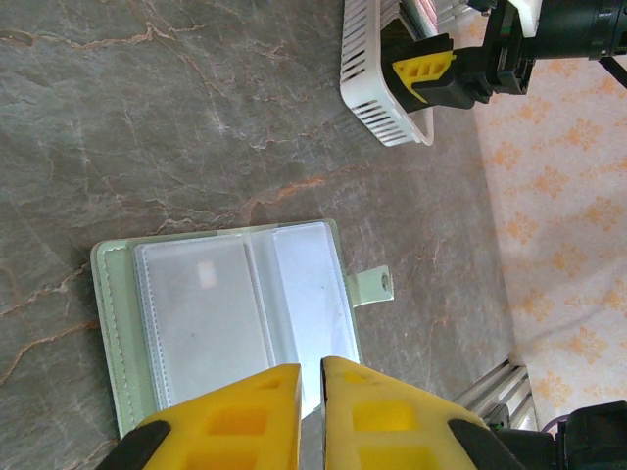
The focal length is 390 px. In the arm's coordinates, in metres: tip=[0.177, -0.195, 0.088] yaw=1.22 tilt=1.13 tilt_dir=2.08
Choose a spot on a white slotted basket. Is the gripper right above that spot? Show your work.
White slotted basket: at (366, 95)
Spot straight below the gripper: (149, 373)
Offset right in the picture: about 0.144 m
Offset up in the picture: about 0.195 m
Picture right, in the arm's axes = (cos(yaw), sin(yaw)) = (cos(1.22), sin(1.22)) = (0.344, 0.939)
Picture up, in the arm's axes = (-sin(yaw), cos(yaw)) = (-0.939, 0.344)
Move = offset right * picture right + offset up * picture up = 0.144 * (0.344, 0.939) + 0.195 * (-0.939, 0.344) = (-0.134, 0.202) m
Target = tip + move = (0.177, -0.195) + (-0.134, 0.202) = (0.043, 0.007) m
Length of the move = sqrt((-0.134)^2 + 0.202^2) = 0.242 m
Lined up (within 0.02 m)? 0.242 >= 0.02, so no
